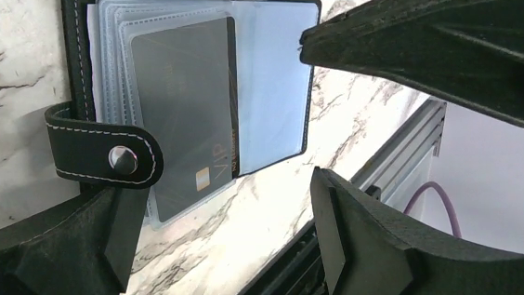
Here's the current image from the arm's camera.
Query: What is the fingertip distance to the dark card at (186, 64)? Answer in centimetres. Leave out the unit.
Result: 5.0
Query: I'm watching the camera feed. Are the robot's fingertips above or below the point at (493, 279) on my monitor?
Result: above
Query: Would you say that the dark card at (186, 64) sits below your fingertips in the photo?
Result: no
